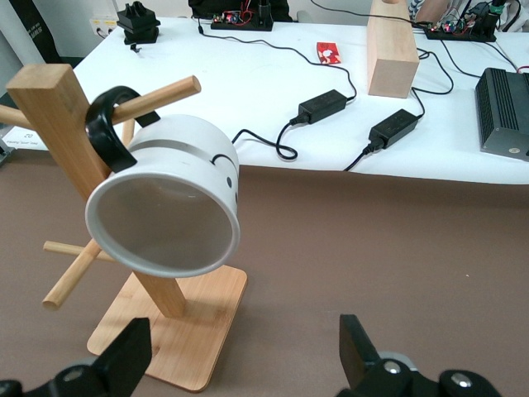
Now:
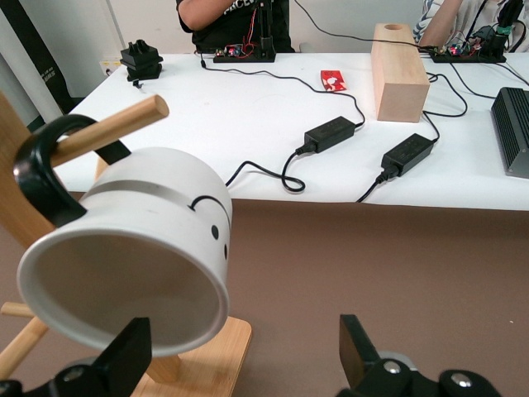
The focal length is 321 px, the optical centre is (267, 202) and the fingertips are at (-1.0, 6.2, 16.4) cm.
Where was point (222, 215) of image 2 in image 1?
[233, 170]
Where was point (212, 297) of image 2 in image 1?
[226, 230]
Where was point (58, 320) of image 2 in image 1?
[109, 245]
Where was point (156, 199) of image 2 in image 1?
[187, 155]
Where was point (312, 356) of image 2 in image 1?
[299, 299]
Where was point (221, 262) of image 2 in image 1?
[234, 204]
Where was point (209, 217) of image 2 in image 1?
[225, 170]
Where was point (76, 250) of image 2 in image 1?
[130, 190]
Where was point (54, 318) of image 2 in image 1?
[106, 243]
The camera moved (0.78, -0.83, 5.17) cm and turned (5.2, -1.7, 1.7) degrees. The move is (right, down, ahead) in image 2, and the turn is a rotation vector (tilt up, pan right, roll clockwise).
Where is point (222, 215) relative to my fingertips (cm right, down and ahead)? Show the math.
In image 1: (233, 170)
Lens distortion: small
Corrected for the turn = (233, 170) rotated by (-5.2, 1.7, -1.7) degrees = (242, 200)
Shift in x = 242 - 222 = 20 px
Pixels from centre = 242 - 267 = -25 px
Depth = (focal length * move right - pixels from centre * move ahead) / shift = (321 * 0.78 - (-25) * 5.17) / 20 = (250.38 - (-129.25)) / 20 = 379.63 / 20 = 19.0 cm
Right of the camera = (x - centre x) * depth / focal length = (222 - 267) * 19.0 / 321 = -2.7 cm
Down from the camera = (y - centre y) * depth / focal length = (215 - 202) * 19.0 / 321 = 0.8 cm
From the fingertips = (right, down, depth) - fingertips = (-2.7, 0.8, 19.0) - (-1.0, 6.2, 16.4) = (-1.7, -5.4, 2.6) cm
Between the fingers? no
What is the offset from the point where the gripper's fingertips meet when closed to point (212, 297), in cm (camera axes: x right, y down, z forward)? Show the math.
In image 1: (226, 230)
Lens distortion: small
Corrected for the turn = (226, 230) rotated by (-5.2, 1.7, -1.7) degrees = (236, 261)
Shift in y = 261 - 297 = -36 px
Pixels from centre = 261 - 202 = 59 px
Depth = (focal length * move down - pixels from centre * move ahead) / shift = (321 * (-0.83) - 59 * 5.17) / (-36) = (-266.43 - 305.03) / (-36) = -571.46 / (-36) = 15.9 cm
Right of the camera = (x - centre x) * depth / focal length = (212 - 267) * 15.9 / 321 = -2.7 cm
Down from the camera = (y - centre y) * depth / focal length = (297 - 202) * 15.9 / 321 = 4.7 cm
From the fingertips = (right, down, depth) - fingertips = (-2.7, 4.7, 15.9) - (-1.0, 6.2, 16.4) = (-1.7, -1.5, -0.5) cm
Between the fingers? maybe
